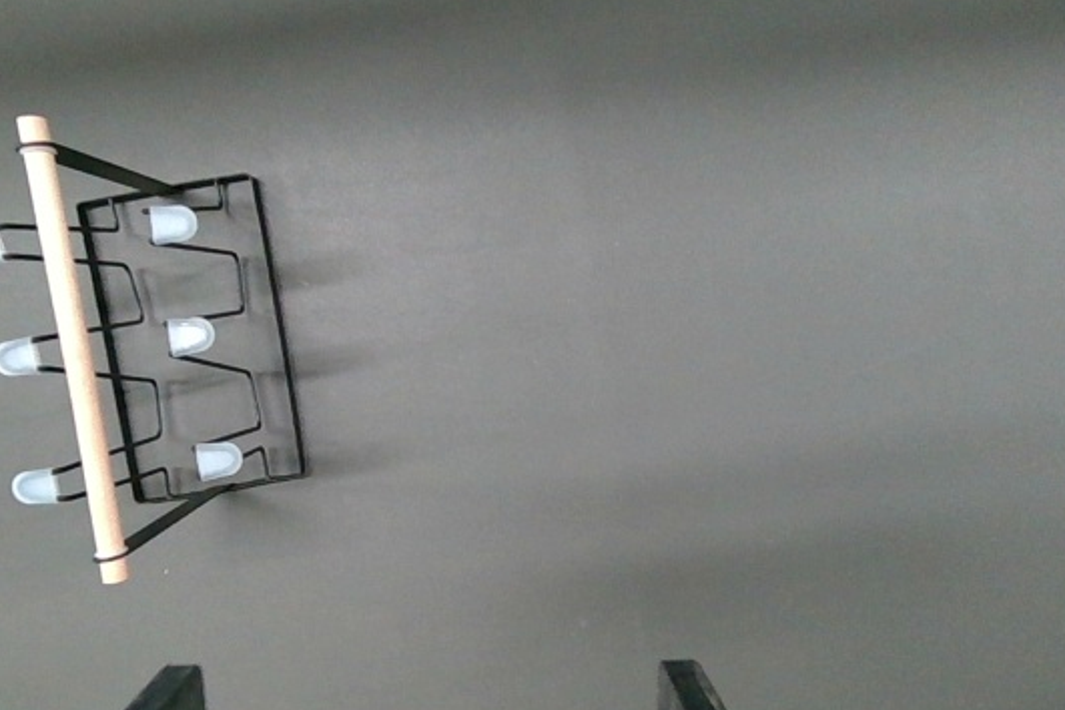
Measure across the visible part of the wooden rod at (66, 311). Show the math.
Real span ~ 24.2 cm
Edges: (30, 117), (118, 582)
Span in pixels = sqrt((118 - 30)**2 + (582 - 117)**2) = 473 px
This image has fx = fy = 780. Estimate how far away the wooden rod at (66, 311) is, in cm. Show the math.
Depth = focal length * real span / span in pixels = 780 * 24.2 / 473 = 39.9 cm
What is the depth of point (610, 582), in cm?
59.6
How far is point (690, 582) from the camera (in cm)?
59.6
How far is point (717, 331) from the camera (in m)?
0.57
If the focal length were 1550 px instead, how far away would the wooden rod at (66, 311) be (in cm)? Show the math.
Depth = focal length * real span / span in pixels = 1550 * 24.2 / 473 = 79.3 cm
